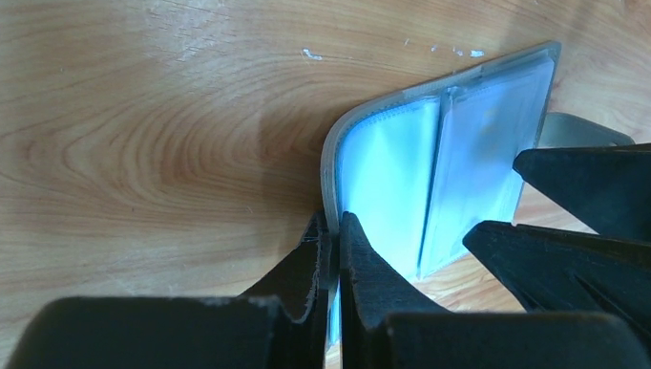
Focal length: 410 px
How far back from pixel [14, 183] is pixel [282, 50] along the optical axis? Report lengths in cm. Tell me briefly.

2.1 cm.

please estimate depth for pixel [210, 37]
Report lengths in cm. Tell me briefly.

About 10.1 cm.

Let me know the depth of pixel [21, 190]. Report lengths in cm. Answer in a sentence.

Pixel [21, 190] sits about 9.4 cm away.

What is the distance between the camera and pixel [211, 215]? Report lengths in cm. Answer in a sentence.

I'd say 12.7 cm.

